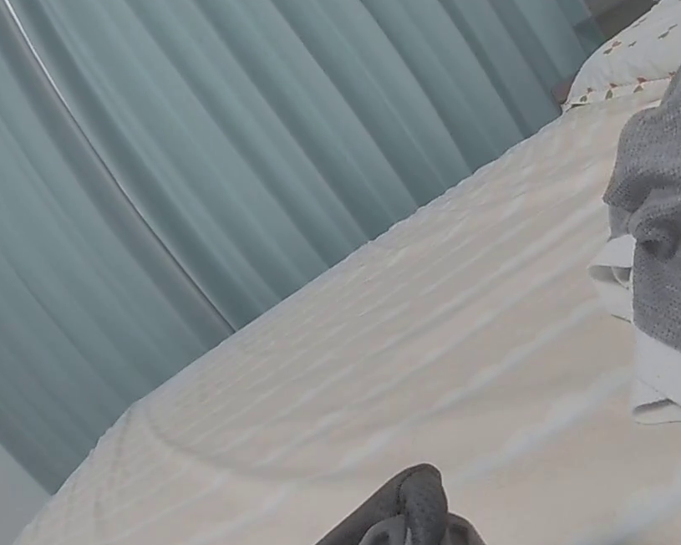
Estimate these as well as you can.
**Question:** Can you tell how far the point at (497, 376) is from the camera, in m?
**Answer:** 0.27 m

**Question:** Identify the one closer to the camera: the point at (119, 64) or the point at (109, 295).
**Answer:** the point at (119, 64)

**Question:** how far away is the point at (343, 407) from the camera in this shot
Report lengths in m.
**Answer:** 0.38 m

**Question:** So how far away from us is the point at (49, 351) in this picture, in m?
**Answer:** 1.70 m

